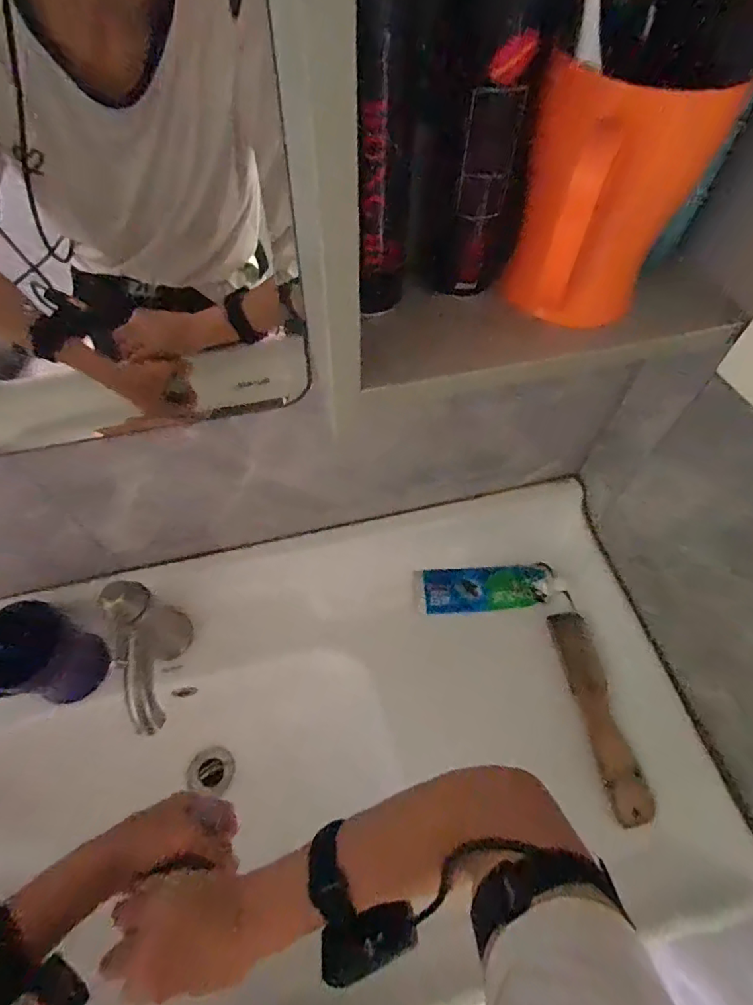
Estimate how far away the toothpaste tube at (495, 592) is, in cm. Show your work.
Edge pixels: (420, 594), (565, 585)
Actual size ≈ 18.9 cm
Apparent size = √((565 − 420)² + (594 − 585)²) = 145 px
Focal length ≈ 510 px
Depth = focal length × actual size / apparent size = 510 × 18.9 / 145 = 66.5 cm
